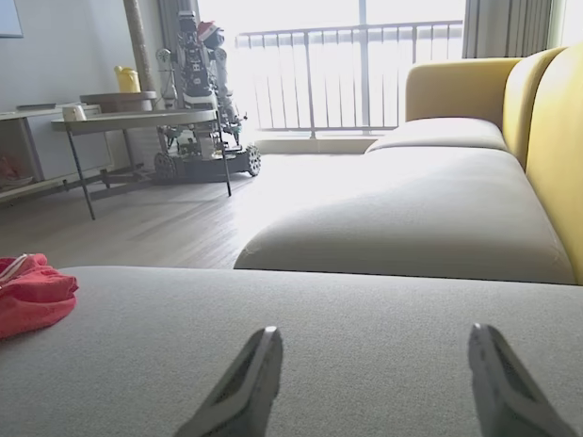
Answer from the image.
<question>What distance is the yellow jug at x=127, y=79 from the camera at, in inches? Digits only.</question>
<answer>122.4</answer>
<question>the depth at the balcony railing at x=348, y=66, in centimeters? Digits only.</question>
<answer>375.8</answer>
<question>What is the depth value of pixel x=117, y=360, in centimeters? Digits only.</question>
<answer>40.7</answer>
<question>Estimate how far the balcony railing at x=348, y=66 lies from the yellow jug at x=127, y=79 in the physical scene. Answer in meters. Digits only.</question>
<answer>1.611</answer>
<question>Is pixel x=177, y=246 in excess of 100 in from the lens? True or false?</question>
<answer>false</answer>
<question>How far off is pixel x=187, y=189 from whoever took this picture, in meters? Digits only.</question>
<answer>2.858</answer>
